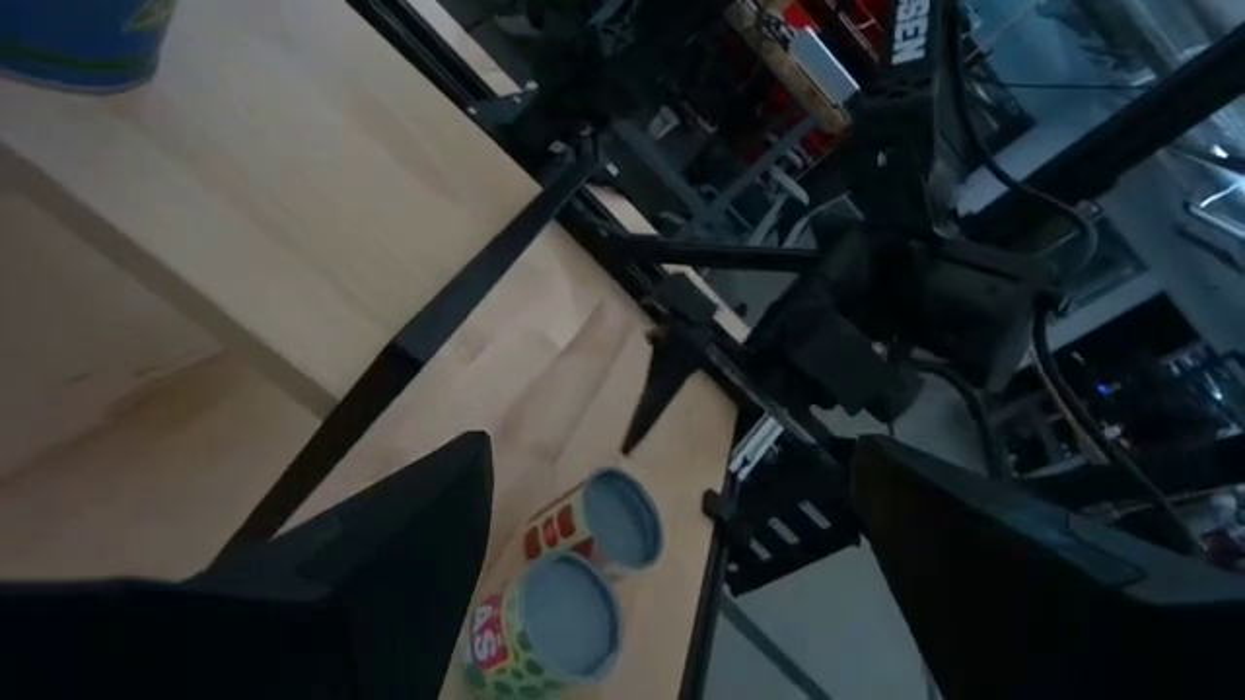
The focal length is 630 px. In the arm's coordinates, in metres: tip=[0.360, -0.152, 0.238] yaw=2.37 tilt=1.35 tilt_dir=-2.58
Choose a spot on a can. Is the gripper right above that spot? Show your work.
Can: at (80, 45)
Where the gripper would land: below the image
Offset right in the image ≈ -0.143 m
Offset up in the image ≈ 0.109 m
Image right, in the arm's axes = (cos(yaw), sin(yaw)) = (cos(2.37), sin(2.37)) = (-0.717, 0.697)
Image up, in the arm's axes = (-sin(yaw), cos(yaw)) = (-0.697, -0.717)
Move = offset right * image right + offset up * image up = -0.143 * (-0.717, 0.697) + 0.109 * (-0.697, -0.717) = (0.027, -0.178) m
Target = tip + move = (0.360, -0.152) + (0.027, -0.178) = (0.387, -0.330) m
Distance to move = sqrt(0.027^2 + (-0.178)^2) = 0.180 m
Lined up (within 0.02 m)? 0.180 >= 0.02, so no
